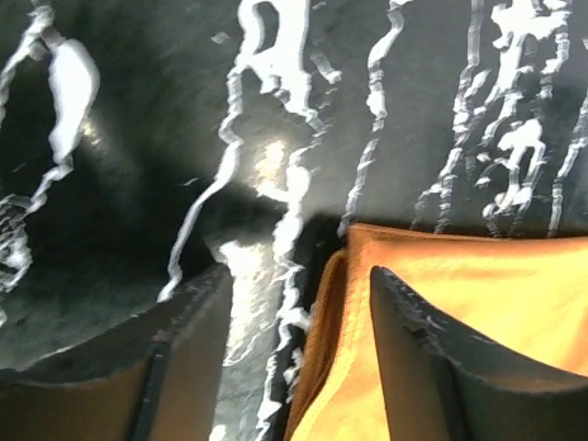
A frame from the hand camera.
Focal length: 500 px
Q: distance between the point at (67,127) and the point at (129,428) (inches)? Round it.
3
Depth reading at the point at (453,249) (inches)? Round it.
7
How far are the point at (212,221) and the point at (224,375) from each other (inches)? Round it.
2
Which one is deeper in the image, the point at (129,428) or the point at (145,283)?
point at (145,283)
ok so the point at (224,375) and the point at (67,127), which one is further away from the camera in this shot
point at (224,375)
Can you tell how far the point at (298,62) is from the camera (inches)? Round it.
6
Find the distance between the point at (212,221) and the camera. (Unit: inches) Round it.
6
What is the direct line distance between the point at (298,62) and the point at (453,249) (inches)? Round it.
4
